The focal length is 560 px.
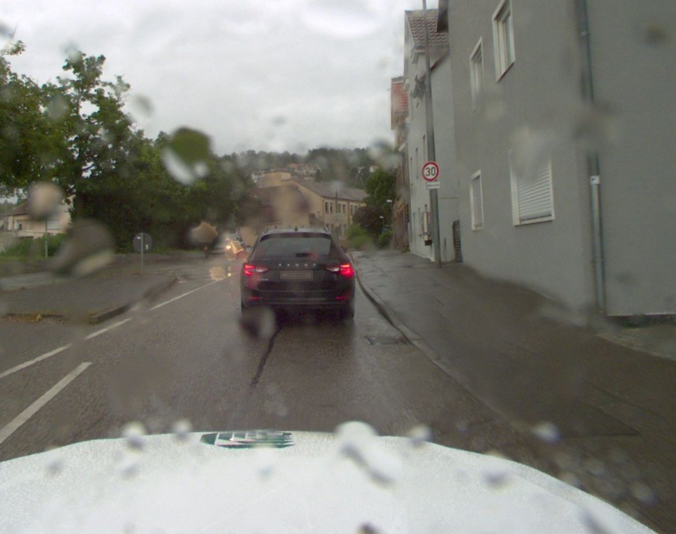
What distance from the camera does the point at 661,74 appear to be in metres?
7.64

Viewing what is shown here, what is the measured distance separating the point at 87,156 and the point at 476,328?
23714mm

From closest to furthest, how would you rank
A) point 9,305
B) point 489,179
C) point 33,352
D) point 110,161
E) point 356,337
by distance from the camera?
point 33,352 < point 356,337 < point 9,305 < point 489,179 < point 110,161

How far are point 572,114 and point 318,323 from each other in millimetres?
4252

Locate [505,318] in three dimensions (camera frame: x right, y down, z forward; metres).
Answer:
(2.20, 0.67, 8.46)

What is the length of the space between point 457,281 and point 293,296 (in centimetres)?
571

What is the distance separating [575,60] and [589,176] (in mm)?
1484

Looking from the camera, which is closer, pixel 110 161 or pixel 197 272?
pixel 197 272

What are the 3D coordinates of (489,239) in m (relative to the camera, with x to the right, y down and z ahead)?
(3.13, -0.64, 13.02)

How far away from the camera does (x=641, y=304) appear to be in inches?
305

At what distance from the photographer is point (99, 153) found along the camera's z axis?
86.0 ft

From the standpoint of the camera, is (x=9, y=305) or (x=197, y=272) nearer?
(x=9, y=305)

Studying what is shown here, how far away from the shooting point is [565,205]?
26.9 ft

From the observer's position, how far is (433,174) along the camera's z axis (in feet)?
55.9

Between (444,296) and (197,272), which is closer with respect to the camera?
(444,296)

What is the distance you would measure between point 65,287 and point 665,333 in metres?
10.6

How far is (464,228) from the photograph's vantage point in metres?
16.5

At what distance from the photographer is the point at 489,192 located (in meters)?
12.8

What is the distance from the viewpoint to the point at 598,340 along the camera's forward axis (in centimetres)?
704

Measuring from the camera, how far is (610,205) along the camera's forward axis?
773 cm

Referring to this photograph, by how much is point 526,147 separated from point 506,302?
8.71ft

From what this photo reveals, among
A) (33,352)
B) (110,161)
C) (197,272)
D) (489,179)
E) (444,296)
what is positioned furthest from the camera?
(110,161)

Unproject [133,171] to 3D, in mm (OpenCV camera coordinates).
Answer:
(-10595, -4785, 27206)
